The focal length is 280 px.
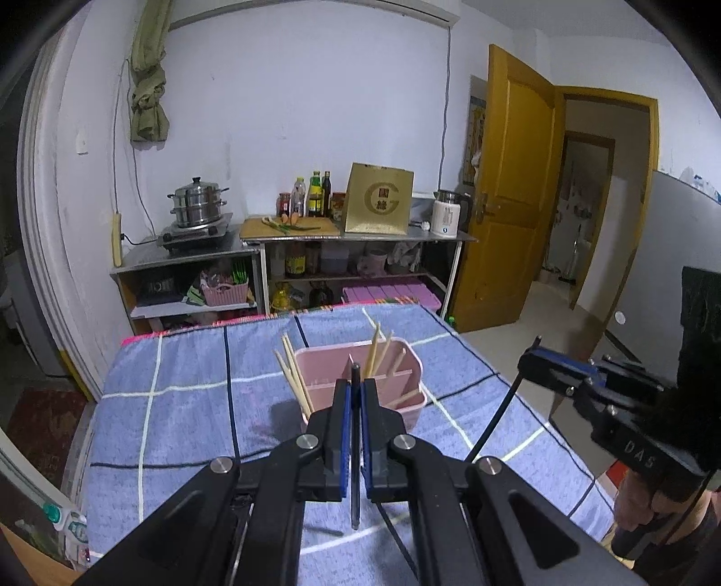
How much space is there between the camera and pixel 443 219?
4.272 ft

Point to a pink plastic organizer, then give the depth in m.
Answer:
(408, 360), 0.355 m

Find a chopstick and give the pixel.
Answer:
[355, 432]

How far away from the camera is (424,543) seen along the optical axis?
45mm

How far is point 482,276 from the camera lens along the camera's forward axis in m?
1.654

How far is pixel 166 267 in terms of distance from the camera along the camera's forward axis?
111.7 centimetres

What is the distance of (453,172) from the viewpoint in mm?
1625

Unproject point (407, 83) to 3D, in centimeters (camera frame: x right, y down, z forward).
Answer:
(30.0, -140.7, 121.8)

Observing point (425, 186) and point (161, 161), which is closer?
point (161, 161)

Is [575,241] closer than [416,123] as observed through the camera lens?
No

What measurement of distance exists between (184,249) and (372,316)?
913 millimetres

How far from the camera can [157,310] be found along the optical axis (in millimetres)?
1099

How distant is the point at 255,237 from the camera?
107.3 centimetres

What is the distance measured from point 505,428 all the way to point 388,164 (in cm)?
156.2

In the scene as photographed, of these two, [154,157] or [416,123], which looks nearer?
[154,157]

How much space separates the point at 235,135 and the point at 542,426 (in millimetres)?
1731

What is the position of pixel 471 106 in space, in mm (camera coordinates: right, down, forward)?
(776, -1424, 1364)

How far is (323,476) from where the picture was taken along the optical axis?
2.80 inches

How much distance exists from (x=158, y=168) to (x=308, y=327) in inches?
55.50
